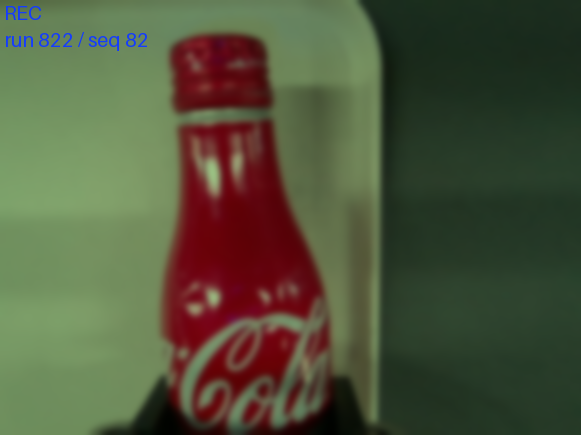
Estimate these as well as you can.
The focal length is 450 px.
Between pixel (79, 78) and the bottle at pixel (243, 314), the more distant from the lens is pixel (79, 78).
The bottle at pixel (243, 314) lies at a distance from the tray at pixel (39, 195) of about 127 mm.
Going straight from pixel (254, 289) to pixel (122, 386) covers 122 mm.
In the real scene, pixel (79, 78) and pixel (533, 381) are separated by 228 mm, point to point.
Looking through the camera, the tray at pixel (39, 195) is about 184 mm away.
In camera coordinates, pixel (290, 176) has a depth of 184 mm.
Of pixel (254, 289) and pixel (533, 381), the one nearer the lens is pixel (254, 289).
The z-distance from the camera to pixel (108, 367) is 190 mm.
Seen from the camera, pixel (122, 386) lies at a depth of 191 mm.
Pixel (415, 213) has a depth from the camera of 188 mm.
